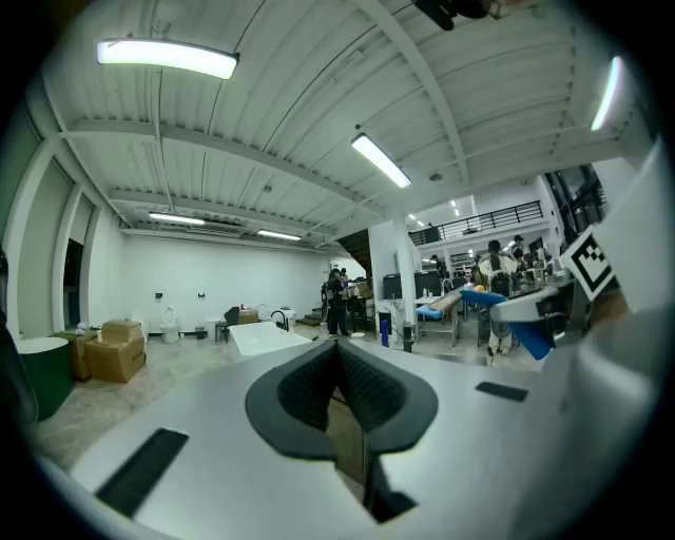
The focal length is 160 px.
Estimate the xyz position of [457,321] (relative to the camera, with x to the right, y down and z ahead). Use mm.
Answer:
(2092, 970, 2250)

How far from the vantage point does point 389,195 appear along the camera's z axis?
9.764ft

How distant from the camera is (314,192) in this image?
2.770m

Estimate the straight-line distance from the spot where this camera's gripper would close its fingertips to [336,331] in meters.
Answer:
3.869

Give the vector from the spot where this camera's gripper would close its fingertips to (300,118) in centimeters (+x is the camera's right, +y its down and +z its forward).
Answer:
(-37.8, -160.3, 119.9)

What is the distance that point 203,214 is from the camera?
9.540 ft

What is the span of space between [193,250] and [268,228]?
212.4cm

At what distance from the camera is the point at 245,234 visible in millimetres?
4373

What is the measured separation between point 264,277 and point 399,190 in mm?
4274

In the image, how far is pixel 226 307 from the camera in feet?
12.329

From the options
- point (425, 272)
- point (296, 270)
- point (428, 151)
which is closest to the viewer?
point (428, 151)

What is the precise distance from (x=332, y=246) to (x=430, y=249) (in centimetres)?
535.4

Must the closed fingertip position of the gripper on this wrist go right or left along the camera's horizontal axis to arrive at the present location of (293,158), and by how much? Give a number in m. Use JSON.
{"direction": "left", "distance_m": 0.572}

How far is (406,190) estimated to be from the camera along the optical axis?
2.777 m

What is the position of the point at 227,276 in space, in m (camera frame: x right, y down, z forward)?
(-2.966, 0.335, 3.886)

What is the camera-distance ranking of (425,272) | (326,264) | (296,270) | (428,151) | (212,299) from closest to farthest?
(428,151), (425,272), (212,299), (296,270), (326,264)

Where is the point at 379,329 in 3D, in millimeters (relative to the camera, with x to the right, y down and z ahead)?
(870, 1286, 2954)

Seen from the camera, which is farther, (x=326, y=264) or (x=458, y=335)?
(x=326, y=264)

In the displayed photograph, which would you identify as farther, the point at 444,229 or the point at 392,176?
the point at 444,229

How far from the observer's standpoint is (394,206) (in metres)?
3.313

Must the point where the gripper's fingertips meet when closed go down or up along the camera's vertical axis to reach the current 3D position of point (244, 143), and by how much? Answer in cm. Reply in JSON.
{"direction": "up", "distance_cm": 152.9}

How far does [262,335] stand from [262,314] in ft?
8.894

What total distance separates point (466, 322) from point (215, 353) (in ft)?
15.412

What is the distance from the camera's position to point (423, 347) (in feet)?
7.648

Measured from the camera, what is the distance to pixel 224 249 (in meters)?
3.906

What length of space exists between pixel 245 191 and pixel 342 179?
1.712 m

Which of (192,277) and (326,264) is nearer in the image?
(192,277)
